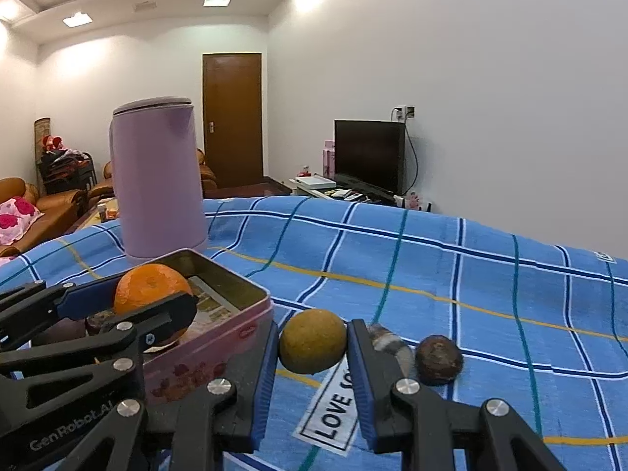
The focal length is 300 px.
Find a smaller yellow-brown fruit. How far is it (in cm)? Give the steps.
Position in the image: (312, 341)
Edge pixels: (312, 309), (312, 373)
Size in the image = 373 − 309 = 64 px
True size ≈ 2.5 cm
Distance from the camera = focal length × true size ÷ size in the image = 300 × 2.5 ÷ 64 = 11.7 cm
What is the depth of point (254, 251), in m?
0.422
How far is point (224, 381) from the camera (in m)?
0.079
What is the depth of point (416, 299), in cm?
30.9
